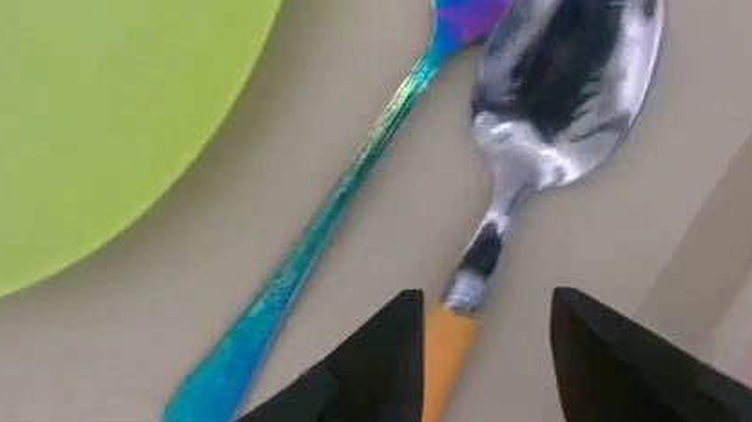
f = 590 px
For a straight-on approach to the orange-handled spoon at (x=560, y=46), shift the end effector 0.9 inches right and 1.7 inches up.
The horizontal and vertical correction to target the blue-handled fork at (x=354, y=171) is 1.2 inches left and 0.4 inches up.
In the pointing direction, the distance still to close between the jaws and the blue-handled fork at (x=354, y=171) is 2.3 inches.
